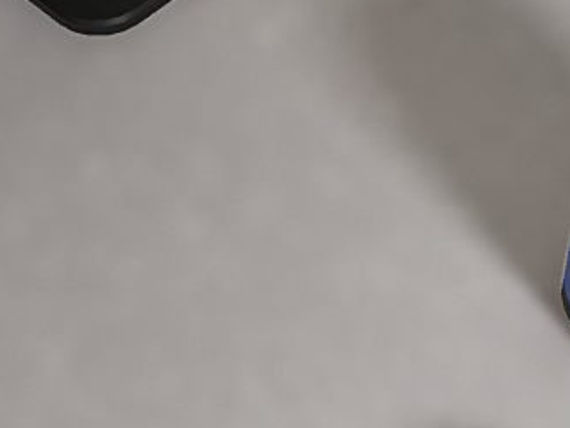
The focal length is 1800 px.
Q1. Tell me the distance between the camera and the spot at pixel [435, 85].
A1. Around 31.9 inches.

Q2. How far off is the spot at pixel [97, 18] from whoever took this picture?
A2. Around 32.5 inches.

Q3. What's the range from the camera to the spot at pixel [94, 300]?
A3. Around 29.2 inches.

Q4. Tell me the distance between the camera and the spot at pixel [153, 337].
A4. Around 28.7 inches.

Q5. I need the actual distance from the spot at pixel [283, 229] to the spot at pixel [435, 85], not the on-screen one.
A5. Around 4.2 inches.

